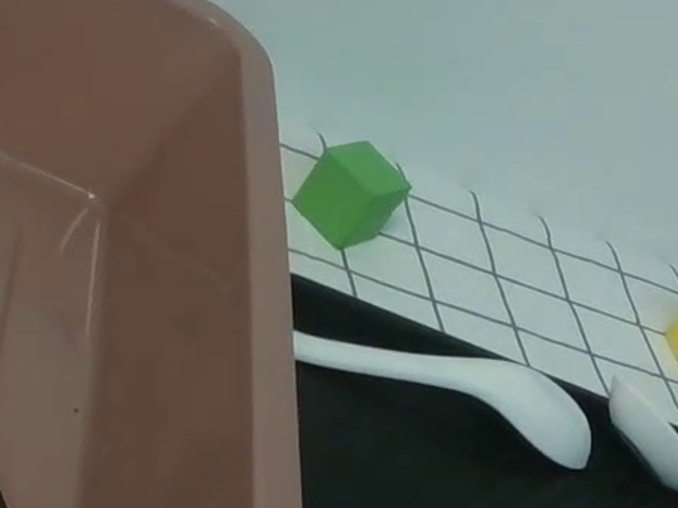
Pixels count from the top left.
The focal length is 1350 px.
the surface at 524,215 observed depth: 0.779 m
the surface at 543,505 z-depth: 0.564 m
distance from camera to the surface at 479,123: 0.727 m
